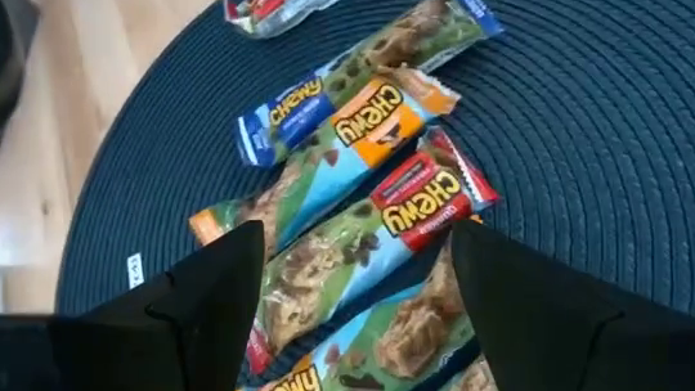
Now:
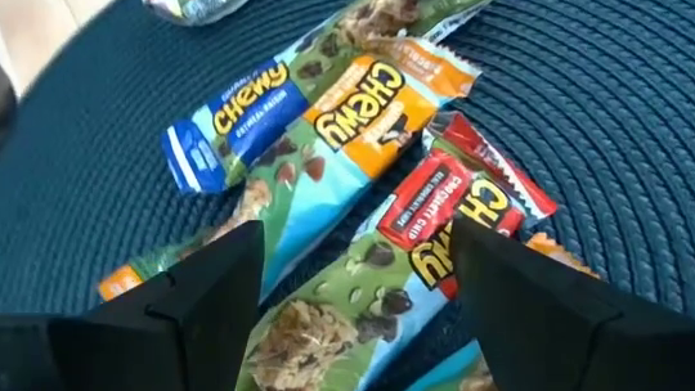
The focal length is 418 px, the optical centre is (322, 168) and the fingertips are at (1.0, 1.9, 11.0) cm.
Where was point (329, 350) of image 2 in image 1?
[326, 265]
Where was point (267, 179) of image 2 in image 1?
[299, 161]
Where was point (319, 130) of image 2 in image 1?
[337, 131]
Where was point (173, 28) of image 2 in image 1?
[246, 39]
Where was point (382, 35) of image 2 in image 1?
[390, 65]
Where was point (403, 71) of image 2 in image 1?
[403, 92]
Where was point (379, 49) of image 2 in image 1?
[387, 74]
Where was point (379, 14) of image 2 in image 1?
[390, 47]
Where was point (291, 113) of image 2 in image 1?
[322, 115]
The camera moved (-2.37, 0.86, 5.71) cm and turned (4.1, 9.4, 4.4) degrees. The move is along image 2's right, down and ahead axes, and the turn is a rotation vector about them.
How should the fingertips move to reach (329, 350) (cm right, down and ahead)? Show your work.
In image 1: (326, 265)
Lens distortion: small
Corrected for the turn = (326, 265) rotated by (-4.1, -9.4, -4.4) degrees = (265, 300)
Shift in x = 265 - 329 = -64 px
Pixels from centre = 265 - 322 = -57 px
Depth = (focal length × move right - pixels from centre × move ahead) / shift = (418 × (-2.37) - (-57) × 5.71) / (-64) = (-990.66 - (-325.47)) / (-64) = -665.19 / (-64) = 10.4 cm
Right of the camera = (x - centre x) × depth / focal length = (329 - 322) × 10.4 / 418 = 0.2 cm
Down from the camera = (y - centre y) × depth / focal length = (350 - 168) × 10.4 / 418 = 4.5 cm
From the fingertips = (right, down, depth) - fingertips = (0.2, 4.5, 10.4) - (1.0, 1.9, 11.0) = (-0.8, 2.6, -0.6) cm
Would closing now pinch that exact spot? no
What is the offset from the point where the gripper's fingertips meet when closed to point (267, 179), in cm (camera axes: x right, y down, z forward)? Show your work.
In image 1: (299, 161)
Lens distortion: small
Corrected for the turn = (299, 161) rotated by (-4.1, -9.4, -4.4) degrees = (230, 196)
Shift in x = 230 - 267 = -37 px
Pixels from centre = 230 - 322 = -92 px
Depth = (focal length × move right - pixels from centre × move ahead) / shift = (418 × (-2.37) - (-92) × 5.71) / (-37) = (-990.66 - (-525.32)) / (-37) = -465.34 / (-37) = 12.6 cm
Right of the camera = (x - centre x) × depth / focal length = (267 - 322) × 12.6 / 418 = -1.7 cm
Down from the camera = (y - centre y) × depth / focal length = (179 - 168) × 12.6 / 418 = 0.3 cm
From the fingertips = (right, down, depth) - fingertips = (-1.7, 0.3, 12.6) - (1.0, 1.9, 11.0) = (-2.7, -1.6, 1.6) cm
Would closing now pinch that exact spot? no
